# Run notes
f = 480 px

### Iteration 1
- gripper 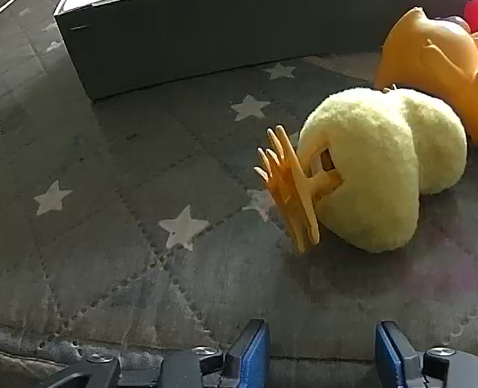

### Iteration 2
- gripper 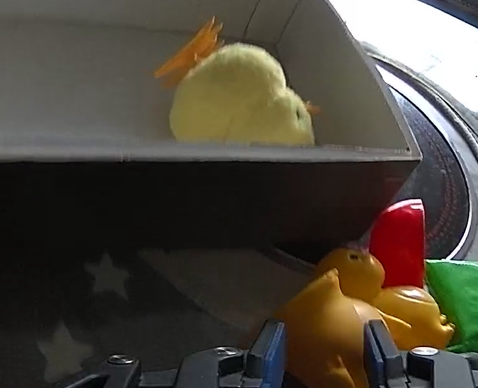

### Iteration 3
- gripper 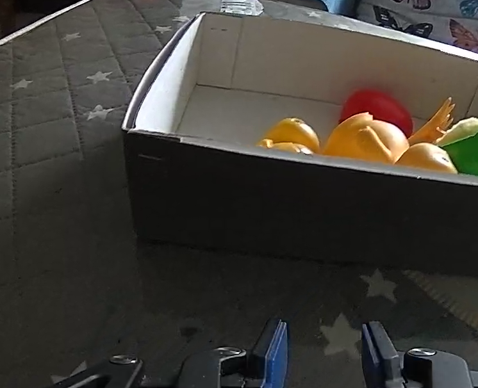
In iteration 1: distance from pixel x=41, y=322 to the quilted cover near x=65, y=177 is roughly 99 mm
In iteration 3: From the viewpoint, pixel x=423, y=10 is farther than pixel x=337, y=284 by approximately 1225 mm.
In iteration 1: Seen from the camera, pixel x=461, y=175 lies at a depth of 196 mm.
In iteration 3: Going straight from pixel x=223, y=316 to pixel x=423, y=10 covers 1559 mm.
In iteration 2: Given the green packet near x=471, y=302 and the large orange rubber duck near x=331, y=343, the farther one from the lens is the green packet.
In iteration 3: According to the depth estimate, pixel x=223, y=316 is 228 mm from the camera.
